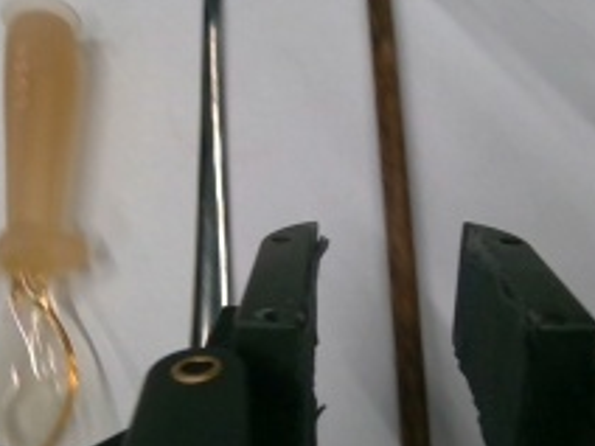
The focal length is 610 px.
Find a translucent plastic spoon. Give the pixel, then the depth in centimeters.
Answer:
(35, 259), 14.7 centimeters

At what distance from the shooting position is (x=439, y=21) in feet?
0.550

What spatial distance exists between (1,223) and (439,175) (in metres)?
0.113

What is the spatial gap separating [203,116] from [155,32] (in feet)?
0.118

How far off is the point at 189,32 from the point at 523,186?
0.104 meters

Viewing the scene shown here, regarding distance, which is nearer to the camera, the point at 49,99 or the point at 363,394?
the point at 363,394

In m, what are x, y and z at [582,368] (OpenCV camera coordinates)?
(0.033, 0.017, 0.069)

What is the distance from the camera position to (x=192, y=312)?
143mm

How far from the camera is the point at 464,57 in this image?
0.529 ft

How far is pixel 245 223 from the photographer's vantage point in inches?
5.94

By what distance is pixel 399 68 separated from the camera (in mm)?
163

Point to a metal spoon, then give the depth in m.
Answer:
[214,102], 0.167 m

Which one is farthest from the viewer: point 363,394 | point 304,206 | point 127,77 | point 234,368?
point 127,77

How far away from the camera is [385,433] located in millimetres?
125

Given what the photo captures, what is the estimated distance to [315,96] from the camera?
16.3cm

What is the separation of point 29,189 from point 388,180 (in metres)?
0.089

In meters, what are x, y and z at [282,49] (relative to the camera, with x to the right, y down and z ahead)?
(-0.004, -0.049, 0.172)

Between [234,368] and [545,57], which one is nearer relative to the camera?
[234,368]

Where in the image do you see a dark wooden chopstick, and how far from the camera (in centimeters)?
[394, 211], 14.4 centimeters

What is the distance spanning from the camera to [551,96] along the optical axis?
152mm
